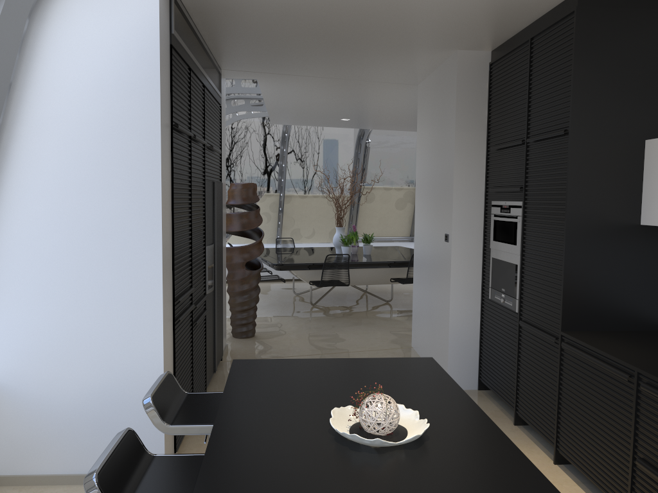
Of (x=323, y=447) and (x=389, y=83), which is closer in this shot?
(x=323, y=447)

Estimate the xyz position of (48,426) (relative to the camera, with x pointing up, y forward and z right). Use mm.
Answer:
(-1027, 3247, -1598)

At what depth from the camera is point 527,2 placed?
11.8ft

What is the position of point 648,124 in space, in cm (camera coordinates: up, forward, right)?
(74, 345, 194)

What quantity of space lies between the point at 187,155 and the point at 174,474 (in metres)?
2.52

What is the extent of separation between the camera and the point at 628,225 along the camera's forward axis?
11.5ft

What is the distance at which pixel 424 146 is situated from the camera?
5903 mm

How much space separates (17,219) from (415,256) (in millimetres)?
4147

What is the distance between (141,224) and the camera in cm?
318

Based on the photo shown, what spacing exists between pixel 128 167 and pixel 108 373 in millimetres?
1173

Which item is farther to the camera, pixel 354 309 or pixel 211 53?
pixel 354 309

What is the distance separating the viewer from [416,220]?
246 inches

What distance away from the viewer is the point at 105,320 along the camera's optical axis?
127 inches

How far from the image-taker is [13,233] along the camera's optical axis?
10.3ft

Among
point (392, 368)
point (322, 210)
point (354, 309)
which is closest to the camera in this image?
point (392, 368)

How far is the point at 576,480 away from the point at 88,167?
11.0 ft

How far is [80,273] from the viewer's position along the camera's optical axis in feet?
10.4

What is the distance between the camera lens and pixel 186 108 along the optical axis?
153 inches

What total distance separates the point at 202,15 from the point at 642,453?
12.1ft

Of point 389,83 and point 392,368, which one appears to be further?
point 389,83

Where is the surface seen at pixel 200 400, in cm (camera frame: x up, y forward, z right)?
(-69, 256, -58)

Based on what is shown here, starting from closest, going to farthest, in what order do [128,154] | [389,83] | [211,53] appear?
[128,154] < [211,53] < [389,83]

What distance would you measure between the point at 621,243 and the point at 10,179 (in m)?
3.58
